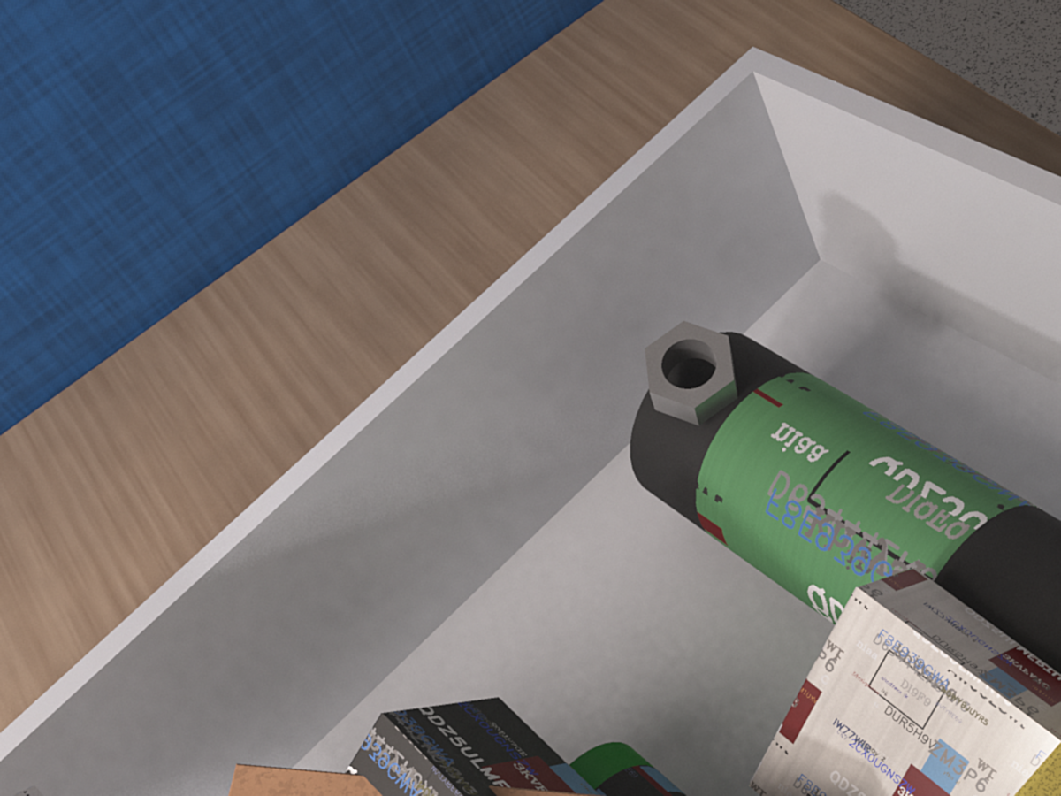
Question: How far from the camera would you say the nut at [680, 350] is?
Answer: 26.2 inches

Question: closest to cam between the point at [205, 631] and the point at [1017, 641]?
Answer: The point at [1017, 641]

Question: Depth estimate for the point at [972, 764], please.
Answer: 20.6 inches

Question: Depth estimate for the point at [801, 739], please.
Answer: 22.1 inches

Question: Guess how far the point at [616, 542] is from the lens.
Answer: 29.0 inches

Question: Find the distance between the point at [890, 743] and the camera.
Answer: 21.3 inches

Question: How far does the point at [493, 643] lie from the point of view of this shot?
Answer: 28.7 inches

